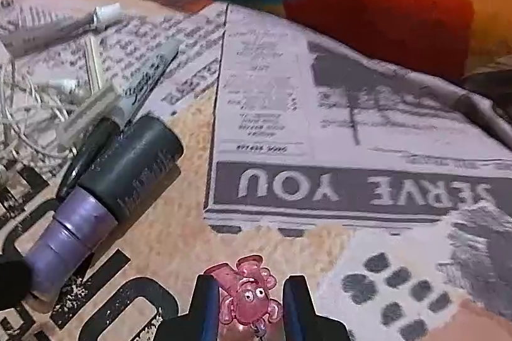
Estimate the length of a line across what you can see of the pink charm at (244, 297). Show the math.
Physical span ≈ 2.9 cm
Opposite edges: (236, 261), (254, 336)
Span in pixels = sqrt((254 - 236)^2 + (336 - 261)^2) = 77 px
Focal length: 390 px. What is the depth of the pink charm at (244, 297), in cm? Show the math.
Depth = focal length * physical span / span in pixels = 390 * 2.9 / 77 = 14.7 cm
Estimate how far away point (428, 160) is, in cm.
17.9
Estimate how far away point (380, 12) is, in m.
0.28
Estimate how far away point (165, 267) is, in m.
0.15
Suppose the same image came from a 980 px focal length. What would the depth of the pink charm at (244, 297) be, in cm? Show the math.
Depth = focal length * physical span / span in pixels = 980 * 2.9 / 77 = 36.9 cm
